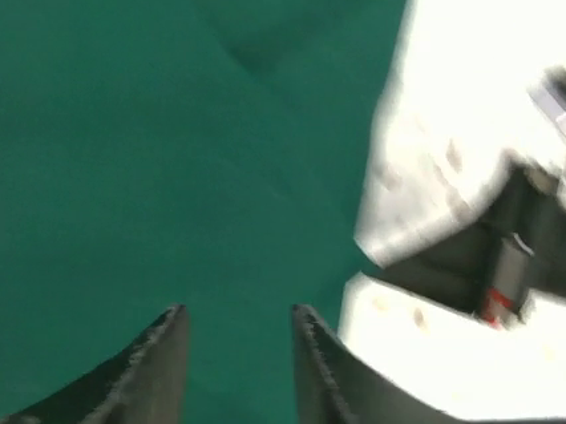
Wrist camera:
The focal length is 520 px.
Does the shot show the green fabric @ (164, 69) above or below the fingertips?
In the shot, the green fabric @ (164, 69) is above the fingertips.
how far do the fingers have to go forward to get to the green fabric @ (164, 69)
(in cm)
Around 17.7 cm forward.
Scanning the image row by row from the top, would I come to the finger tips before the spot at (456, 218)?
No.
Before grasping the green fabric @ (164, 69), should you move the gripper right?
No.
